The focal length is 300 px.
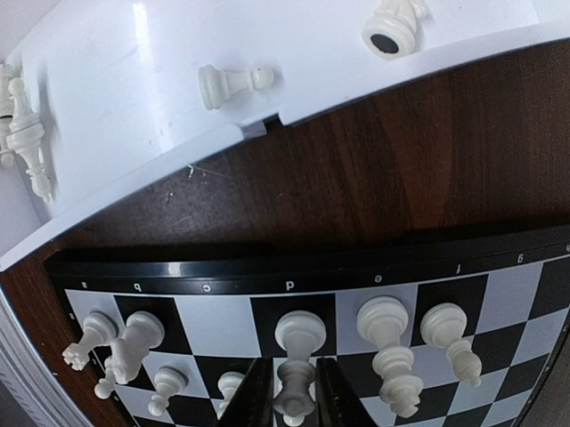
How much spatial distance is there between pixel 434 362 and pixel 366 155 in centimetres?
9.7

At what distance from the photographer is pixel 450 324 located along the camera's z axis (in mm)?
99

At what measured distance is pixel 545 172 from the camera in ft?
0.34

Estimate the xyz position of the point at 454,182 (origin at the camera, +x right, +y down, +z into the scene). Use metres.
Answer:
(0.066, -0.011, 0.108)

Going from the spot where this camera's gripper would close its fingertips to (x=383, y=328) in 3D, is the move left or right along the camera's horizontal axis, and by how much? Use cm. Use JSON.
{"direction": "right", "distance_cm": 3.1}

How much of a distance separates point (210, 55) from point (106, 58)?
0.155ft

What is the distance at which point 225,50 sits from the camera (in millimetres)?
96

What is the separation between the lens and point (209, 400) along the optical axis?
0.424ft

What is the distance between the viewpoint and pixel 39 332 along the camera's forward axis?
152mm

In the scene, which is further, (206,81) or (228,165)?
(228,165)

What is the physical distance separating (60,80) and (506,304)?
22.2 cm

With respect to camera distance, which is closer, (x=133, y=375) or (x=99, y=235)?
(x=133, y=375)

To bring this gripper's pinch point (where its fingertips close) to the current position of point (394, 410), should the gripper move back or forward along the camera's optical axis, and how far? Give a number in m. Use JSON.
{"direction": "back", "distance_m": 0.025}

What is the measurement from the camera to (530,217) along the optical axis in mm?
110

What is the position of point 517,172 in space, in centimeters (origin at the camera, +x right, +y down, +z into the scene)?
(9.8, -1.7, 10.4)

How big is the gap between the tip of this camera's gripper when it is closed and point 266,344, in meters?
0.03

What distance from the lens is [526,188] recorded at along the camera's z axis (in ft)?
0.35

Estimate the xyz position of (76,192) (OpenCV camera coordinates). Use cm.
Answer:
(-9.8, -0.9, 11.5)

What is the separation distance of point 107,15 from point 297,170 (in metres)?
0.10

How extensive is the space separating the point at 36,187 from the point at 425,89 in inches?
6.80

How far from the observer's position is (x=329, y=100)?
0.211 feet

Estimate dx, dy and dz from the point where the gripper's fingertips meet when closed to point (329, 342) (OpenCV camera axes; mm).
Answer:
(14, -2, 21)

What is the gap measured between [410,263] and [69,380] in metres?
0.25

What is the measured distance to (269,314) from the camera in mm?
110
